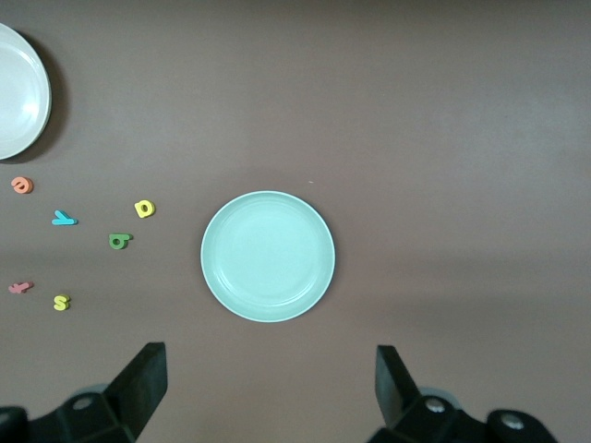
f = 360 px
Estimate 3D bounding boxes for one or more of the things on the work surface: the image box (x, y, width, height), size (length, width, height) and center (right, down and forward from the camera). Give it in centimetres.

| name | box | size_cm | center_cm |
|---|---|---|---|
| turquoise plate | [201, 191, 134, 131] | [19.5, 19.4, 1.9] | [-4.2, 5.4, 54.4] |

